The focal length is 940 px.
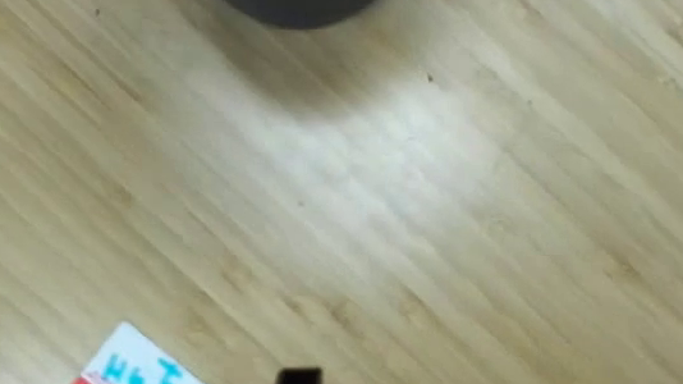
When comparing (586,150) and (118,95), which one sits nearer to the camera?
(586,150)

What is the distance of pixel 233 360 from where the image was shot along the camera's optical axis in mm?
312

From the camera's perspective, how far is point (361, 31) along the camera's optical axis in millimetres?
314

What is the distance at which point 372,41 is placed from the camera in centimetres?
31.4

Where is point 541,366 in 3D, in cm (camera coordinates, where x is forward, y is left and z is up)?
(29.9, -6.5, -5.7)

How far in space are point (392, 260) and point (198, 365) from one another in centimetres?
7.4

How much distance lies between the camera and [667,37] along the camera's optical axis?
30.2 cm

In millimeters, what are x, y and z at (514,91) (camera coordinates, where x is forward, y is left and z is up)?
(306, -57, 32)

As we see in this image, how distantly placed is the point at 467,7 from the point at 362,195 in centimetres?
7.0

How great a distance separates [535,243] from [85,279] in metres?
0.150

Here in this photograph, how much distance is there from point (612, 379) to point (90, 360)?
0.570ft

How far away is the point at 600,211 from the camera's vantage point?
300mm

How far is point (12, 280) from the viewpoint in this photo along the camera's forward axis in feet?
1.061

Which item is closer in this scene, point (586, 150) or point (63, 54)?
point (586, 150)

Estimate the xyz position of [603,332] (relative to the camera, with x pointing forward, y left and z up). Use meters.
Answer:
(0.297, -0.085, -0.045)

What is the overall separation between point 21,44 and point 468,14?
0.489 feet

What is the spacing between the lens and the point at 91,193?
1.056 ft

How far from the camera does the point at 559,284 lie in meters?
0.300

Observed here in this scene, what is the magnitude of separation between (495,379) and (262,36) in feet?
0.447

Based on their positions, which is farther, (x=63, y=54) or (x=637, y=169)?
(x=63, y=54)

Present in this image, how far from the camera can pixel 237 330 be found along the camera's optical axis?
1.026ft
